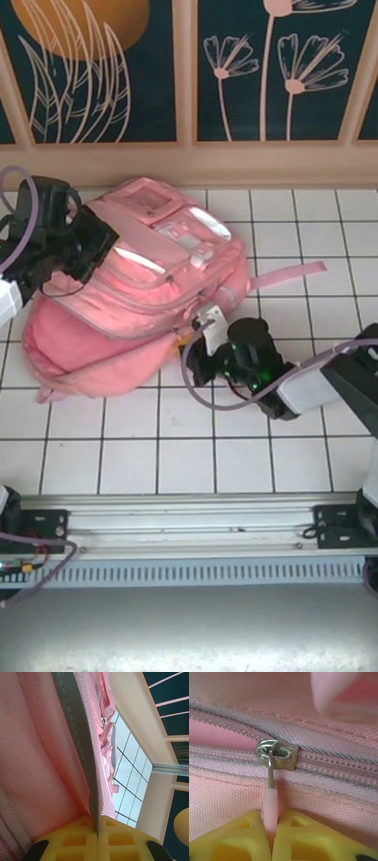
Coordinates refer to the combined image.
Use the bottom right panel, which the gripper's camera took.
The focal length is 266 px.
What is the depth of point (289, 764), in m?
0.09
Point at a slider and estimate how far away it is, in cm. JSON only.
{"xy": [276, 751], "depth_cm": 8.7}
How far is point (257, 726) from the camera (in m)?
0.09
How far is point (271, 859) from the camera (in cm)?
6.1
